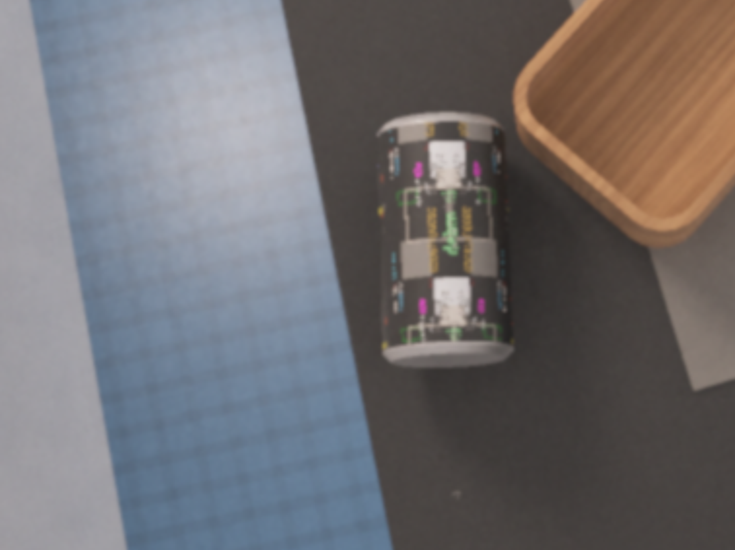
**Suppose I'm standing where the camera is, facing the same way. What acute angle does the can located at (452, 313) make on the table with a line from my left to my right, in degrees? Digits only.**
88

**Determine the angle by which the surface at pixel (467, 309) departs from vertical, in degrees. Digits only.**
69

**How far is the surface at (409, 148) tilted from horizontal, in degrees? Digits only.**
27

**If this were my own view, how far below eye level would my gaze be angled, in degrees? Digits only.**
79

